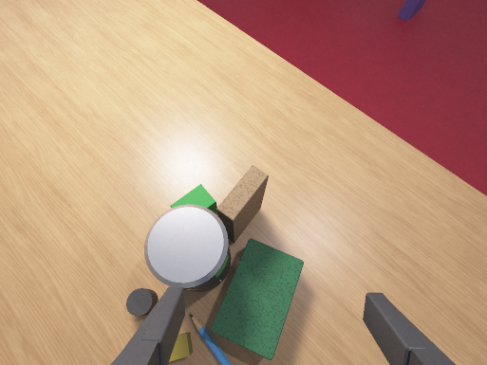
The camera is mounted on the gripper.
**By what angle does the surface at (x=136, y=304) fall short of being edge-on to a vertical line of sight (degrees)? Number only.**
90

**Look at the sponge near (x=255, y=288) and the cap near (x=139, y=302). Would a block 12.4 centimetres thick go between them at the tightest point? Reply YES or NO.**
NO.

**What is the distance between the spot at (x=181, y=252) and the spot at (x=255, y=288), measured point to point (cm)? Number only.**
10.1

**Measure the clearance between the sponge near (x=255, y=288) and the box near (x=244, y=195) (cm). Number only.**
1.6

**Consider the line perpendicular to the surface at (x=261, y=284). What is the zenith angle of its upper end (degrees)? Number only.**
0

